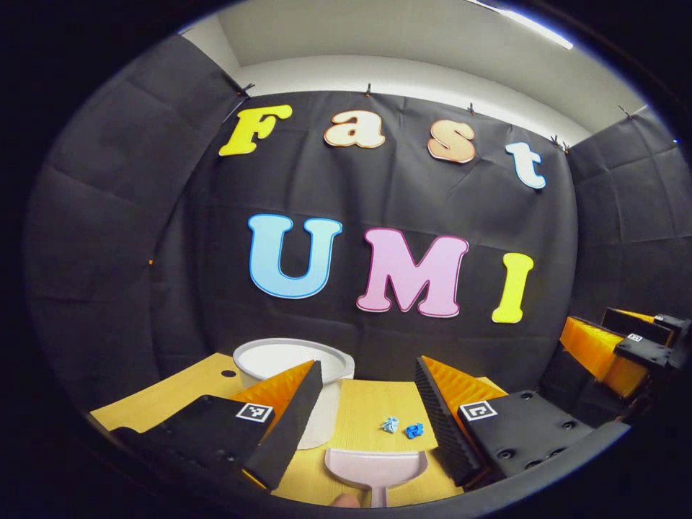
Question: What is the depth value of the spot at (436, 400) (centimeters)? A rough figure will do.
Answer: ~8 cm.

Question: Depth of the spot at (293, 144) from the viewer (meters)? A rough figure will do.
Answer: ~0.60 m.

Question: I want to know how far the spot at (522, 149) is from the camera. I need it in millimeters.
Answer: ~542 mm.

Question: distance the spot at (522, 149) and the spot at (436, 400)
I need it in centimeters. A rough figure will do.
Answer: ~90 cm.

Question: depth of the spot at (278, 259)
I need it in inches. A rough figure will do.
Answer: ~24 in.

